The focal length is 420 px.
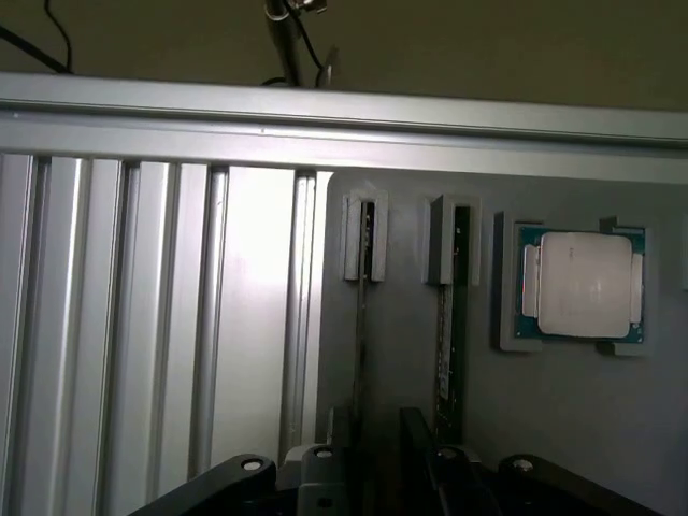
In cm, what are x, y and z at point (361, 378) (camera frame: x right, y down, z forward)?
(0.8, 4.9, 17.7)

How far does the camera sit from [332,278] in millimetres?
182

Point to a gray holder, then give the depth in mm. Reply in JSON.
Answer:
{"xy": [559, 430], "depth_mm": 179}

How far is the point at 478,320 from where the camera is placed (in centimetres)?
17.9

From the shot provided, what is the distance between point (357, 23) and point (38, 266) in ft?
3.67

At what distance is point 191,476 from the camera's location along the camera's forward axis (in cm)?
19.0

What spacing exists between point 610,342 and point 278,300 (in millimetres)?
141

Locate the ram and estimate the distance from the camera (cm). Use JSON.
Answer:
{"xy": [367, 321], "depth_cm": 18.1}

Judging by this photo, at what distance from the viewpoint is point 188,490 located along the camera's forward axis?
8.2 centimetres

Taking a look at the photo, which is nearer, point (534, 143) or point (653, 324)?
point (653, 324)

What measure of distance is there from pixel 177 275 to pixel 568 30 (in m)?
1.30

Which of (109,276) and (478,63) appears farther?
(478,63)

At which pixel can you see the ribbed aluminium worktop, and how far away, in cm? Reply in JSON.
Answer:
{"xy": [129, 321], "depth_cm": 19.3}

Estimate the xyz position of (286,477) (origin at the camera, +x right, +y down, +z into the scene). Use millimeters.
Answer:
(-13, 48, 94)

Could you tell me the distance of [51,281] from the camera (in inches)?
7.62

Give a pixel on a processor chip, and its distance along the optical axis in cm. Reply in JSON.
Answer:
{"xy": [584, 285], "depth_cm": 16.8}

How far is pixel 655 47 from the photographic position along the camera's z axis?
1.11 m

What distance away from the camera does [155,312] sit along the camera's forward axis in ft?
0.63

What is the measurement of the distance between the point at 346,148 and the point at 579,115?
10.9 centimetres

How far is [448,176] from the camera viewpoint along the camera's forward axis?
0.18 m

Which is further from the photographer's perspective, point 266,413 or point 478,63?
point 478,63
